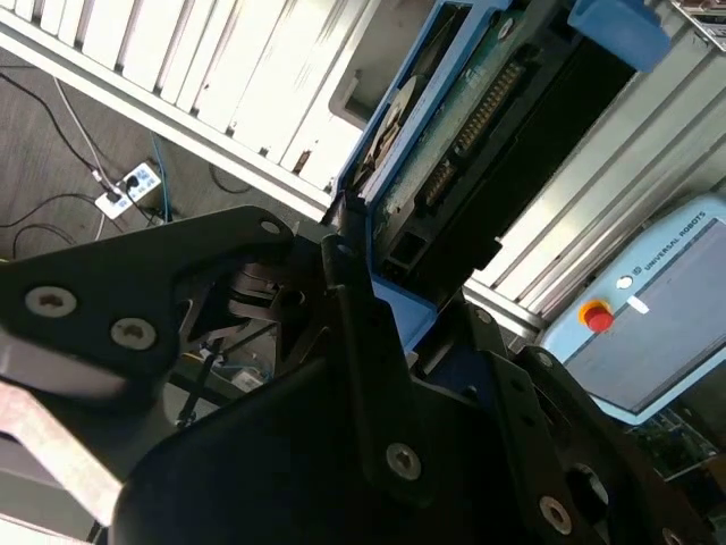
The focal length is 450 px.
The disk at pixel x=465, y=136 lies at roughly 4.5 inches from the camera.
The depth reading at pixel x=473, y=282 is 22.1 inches.
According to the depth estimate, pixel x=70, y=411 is 2.5 inches from the camera.
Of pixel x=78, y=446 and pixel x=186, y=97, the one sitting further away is pixel x=186, y=97.
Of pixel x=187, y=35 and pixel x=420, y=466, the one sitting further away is pixel x=187, y=35.
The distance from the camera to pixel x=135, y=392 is 2.5 inches.
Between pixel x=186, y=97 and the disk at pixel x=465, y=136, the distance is 16.7 inches.
